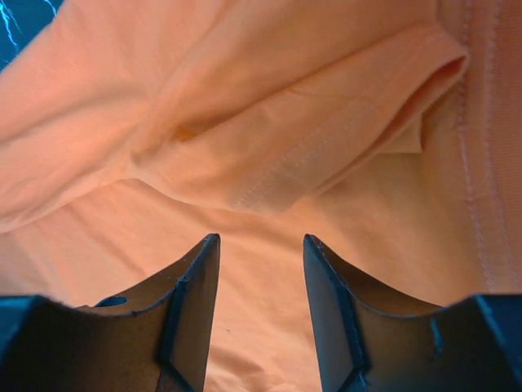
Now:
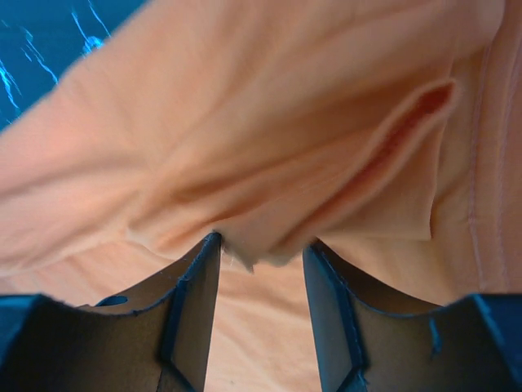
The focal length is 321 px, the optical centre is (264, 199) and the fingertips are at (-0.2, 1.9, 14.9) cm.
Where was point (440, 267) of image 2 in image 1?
[431, 182]
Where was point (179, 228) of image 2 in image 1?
[181, 167]
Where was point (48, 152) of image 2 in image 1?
[47, 90]
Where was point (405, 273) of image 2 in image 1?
[398, 195]
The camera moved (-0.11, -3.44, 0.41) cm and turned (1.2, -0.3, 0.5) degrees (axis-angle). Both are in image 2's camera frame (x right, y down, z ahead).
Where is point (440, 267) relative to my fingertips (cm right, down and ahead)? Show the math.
Match in image 1: (431, 182)
Lens distortion: small
Without the rotation = (431, 182) rotated by (-1.2, 0.3, -0.5) degrees = (433, 187)
Disparity in y = 187 − 267 = -80 px
Pixels from centre = 187 − 199 = -12 px
Depth = (focal length × move down − pixels from centre × move ahead) ÷ disparity = (321 × (-3.44) − (-12) × 0.41) ÷ (-80) = (-1104.24 − (-4.92)) ÷ (-80) = -1099.32 ÷ (-80) = 13.7 cm
Right of the camera ≈ 7.6 cm
Down from the camera ≈ 3.0 cm
Offset = (right, down, depth) − fingertips = (7.6, 3.0, 13.7) − (-0.2, 1.9, 14.9) = (7.8, 1.1, -1.2) cm
If I closed now, would that point be between the fingertips? no
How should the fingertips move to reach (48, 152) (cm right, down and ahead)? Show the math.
Match in image 1: (47, 90)
Lens distortion: small
Without the rotation = (47, 90) rotated by (-1.2, 0.3, -0.5) degrees = (50, 100)
Disparity in y = 100 − 152 = -52 px
Pixels from centre = 100 − 199 = -99 px
Depth = (focal length × move down − pixels from centre × move ahead) ÷ disparity = (321 × (-3.44) − (-99) × 0.41) ÷ (-52) = (-1104.24 − (-40.59)) ÷ (-52) = -1063.65 ÷ (-52) = 20.5 cm
Right of the camera ≈ -14.0 cm
Down from the camera ≈ -3.0 cm
Offset = (right, down, depth) − fingertips = (-14.0, -3.0, 20.5) − (-0.2, 1.9, 14.9) = (-13.8, -4.9, 5.6) cm
If I closed now, would that point be between the fingertips? no
